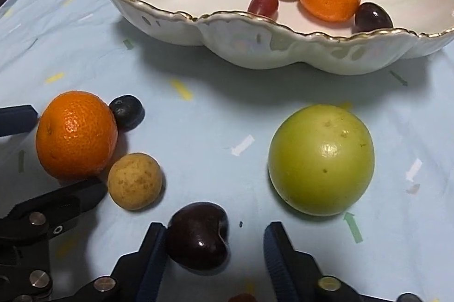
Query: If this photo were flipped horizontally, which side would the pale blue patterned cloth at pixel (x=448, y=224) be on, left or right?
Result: Left
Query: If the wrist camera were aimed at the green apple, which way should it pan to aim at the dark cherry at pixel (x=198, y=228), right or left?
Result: Left
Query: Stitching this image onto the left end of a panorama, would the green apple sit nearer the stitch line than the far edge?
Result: Yes
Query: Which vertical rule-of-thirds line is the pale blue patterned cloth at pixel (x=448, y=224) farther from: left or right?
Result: Left
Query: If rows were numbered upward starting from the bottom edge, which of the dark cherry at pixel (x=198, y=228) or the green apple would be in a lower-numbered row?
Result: The dark cherry
